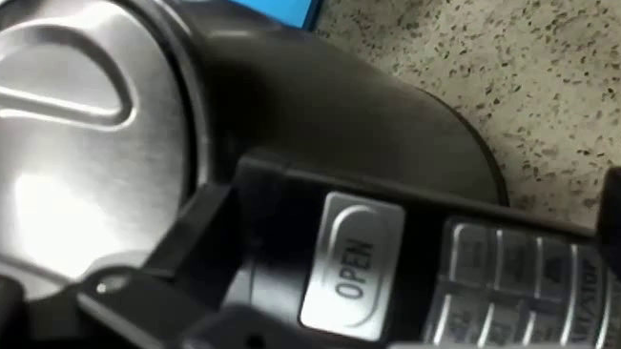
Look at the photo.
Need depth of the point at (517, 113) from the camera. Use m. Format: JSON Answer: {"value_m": 0.364}
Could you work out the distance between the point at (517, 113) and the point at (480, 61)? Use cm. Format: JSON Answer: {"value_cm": 3.5}
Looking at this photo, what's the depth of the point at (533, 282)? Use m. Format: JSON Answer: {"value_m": 0.163}
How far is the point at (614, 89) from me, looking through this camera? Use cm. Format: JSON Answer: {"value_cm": 34.4}
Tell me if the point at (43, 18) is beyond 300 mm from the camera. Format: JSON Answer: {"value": false}
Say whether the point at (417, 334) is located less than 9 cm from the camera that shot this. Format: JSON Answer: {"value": false}
